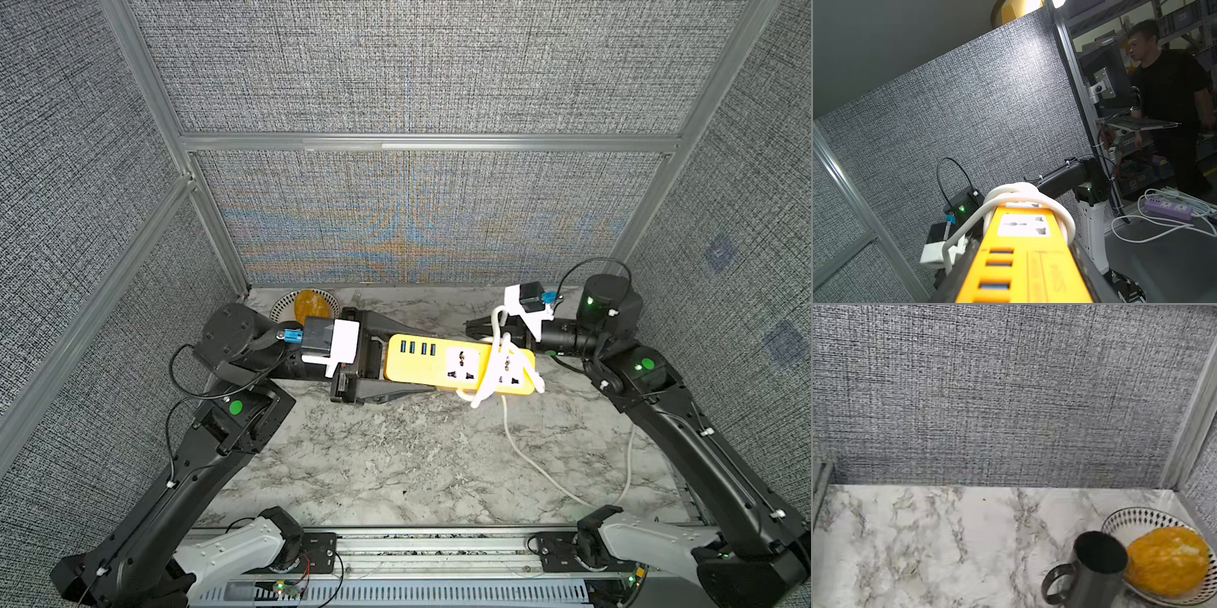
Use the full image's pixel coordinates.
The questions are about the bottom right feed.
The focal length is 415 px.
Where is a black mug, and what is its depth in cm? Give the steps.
Position in the image: (1092, 576)
Opposite edges: (1069, 562), (1120, 594)
Span in pixels = √((1120 - 1069)² + (594 - 562)²) = 60 px
Real span ≈ 8.5 cm
Depth = focal length · real span / span in pixels = 415 · 8.5 / 60 = 58.8 cm
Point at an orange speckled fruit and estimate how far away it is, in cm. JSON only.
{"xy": [1165, 571], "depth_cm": 64.5}
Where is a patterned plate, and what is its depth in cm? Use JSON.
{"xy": [1139, 515], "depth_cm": 78.9}
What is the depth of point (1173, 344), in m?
0.816
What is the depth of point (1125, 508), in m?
0.781
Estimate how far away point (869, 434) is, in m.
0.780
